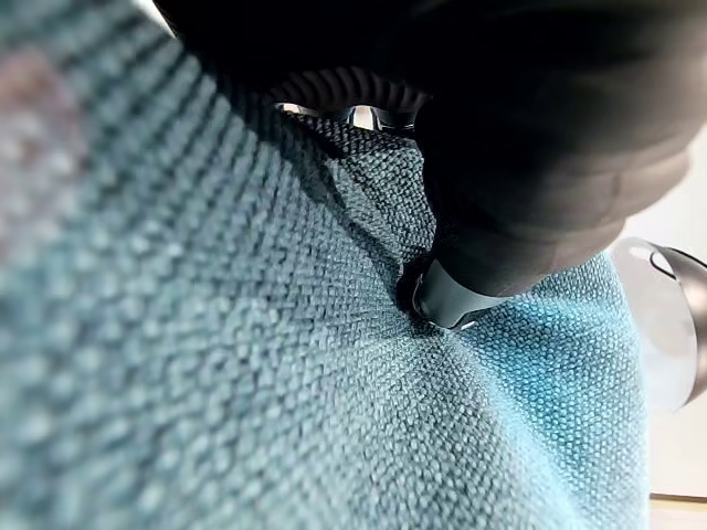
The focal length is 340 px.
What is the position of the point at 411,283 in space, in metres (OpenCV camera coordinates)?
(0.014, 0.000, 0.097)

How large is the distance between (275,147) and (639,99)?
61 millimetres

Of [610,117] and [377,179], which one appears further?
[377,179]

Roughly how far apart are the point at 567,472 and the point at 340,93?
0.379 feet

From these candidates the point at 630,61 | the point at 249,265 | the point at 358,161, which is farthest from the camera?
the point at 358,161

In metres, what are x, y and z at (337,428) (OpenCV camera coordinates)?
(-0.005, 0.029, 0.070)

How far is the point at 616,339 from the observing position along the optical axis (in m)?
0.113

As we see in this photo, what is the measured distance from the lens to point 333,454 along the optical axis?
6.7 cm

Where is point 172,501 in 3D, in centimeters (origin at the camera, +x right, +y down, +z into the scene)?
(-2.3, 2.7, 4.3)

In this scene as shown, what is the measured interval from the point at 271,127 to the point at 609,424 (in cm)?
12.1

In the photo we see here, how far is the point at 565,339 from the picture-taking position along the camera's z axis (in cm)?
10.8

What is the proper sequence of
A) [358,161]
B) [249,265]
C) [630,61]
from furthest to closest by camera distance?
[358,161] → [249,265] → [630,61]

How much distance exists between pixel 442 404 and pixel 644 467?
73mm

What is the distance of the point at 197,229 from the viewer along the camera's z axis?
0.179 ft

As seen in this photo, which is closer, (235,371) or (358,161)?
(235,371)

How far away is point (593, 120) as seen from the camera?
0.045m

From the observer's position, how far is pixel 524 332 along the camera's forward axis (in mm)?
108

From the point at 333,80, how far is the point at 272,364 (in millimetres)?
64

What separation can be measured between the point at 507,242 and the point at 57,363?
70 millimetres

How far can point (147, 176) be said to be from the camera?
4.9 centimetres

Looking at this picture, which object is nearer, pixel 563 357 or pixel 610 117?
pixel 610 117

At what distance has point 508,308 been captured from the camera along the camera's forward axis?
0.112 m

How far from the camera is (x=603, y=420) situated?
10.2cm
